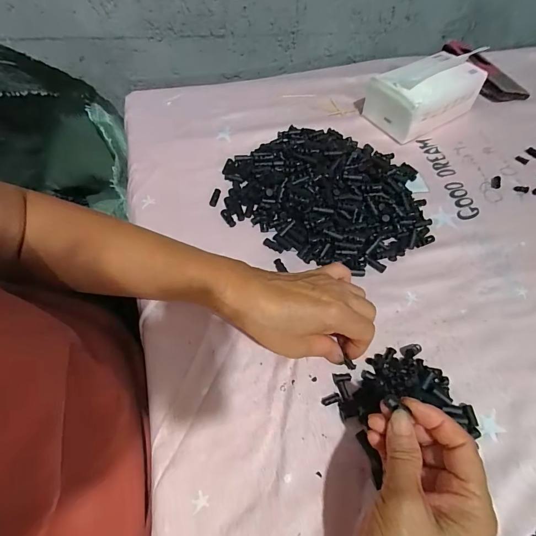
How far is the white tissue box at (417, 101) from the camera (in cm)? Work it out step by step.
Edges: (365, 118), (487, 73)
Physical size: about 19.6 cm
Size in the image = sqrt((487 - 365)^2 + (118 - 73)^2) = 130 px
Focal length: about 350 px
Depth = focal length * physical size / size in the image = 350 * 19.6 / 130 = 52.8 cm
